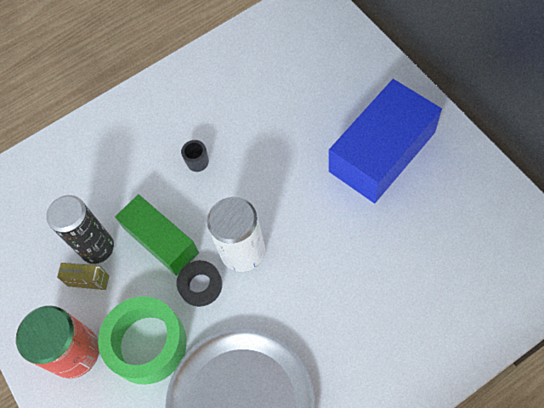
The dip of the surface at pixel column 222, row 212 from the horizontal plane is 0 degrees.
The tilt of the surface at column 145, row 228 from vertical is 90 degrees.
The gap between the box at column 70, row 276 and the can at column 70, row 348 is 5.5 centimeters.
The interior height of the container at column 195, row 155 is 3.2 centimeters.
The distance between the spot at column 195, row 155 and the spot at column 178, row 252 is 18.4 centimeters.
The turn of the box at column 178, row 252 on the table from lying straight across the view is 42 degrees.
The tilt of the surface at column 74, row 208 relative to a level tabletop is 0 degrees.
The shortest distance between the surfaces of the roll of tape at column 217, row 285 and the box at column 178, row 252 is 0.5 centimeters.
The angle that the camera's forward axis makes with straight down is 25 degrees.
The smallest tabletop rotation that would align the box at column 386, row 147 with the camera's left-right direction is 50 degrees.
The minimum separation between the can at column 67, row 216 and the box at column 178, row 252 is 2.1 centimeters.
